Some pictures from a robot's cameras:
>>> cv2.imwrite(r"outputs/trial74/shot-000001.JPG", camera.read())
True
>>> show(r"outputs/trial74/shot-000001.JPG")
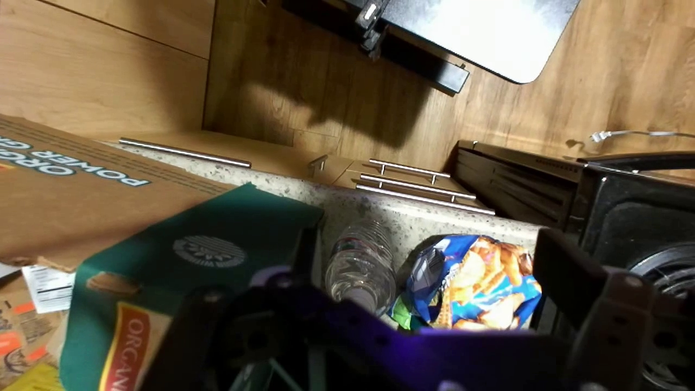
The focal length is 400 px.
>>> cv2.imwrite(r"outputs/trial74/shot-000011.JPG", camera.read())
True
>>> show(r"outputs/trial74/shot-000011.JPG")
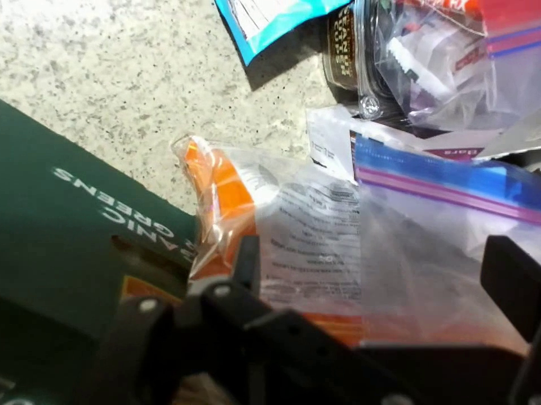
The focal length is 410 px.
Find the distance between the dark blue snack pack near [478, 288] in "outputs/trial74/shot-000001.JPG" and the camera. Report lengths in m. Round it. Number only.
0.42
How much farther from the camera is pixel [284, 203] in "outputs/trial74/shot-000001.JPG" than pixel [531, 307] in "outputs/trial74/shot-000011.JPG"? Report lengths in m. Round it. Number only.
0.35
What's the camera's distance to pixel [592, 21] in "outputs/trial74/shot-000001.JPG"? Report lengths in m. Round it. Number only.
1.24
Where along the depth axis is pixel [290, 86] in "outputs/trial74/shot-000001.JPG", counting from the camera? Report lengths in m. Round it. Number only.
1.31
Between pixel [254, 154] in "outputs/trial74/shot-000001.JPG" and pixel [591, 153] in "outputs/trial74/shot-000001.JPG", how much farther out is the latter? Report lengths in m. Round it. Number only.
0.46
